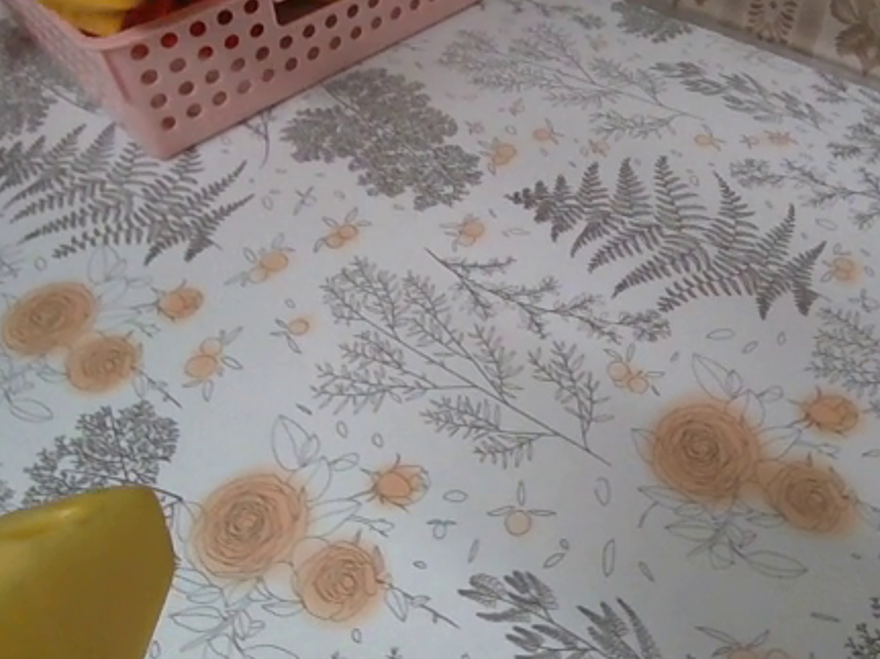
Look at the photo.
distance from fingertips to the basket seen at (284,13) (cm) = 39.5
